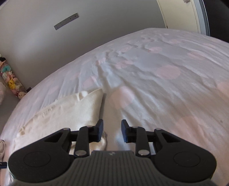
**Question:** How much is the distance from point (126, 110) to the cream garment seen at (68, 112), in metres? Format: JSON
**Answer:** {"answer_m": 0.18}

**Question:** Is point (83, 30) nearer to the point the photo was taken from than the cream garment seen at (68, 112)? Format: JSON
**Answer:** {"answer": false}

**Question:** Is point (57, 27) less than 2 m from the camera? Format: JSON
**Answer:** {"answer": true}

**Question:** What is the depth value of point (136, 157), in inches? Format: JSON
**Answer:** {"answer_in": 2}

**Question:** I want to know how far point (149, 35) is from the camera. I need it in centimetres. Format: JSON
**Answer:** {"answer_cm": 63}

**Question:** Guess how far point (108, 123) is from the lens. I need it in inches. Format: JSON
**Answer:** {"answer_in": 8}

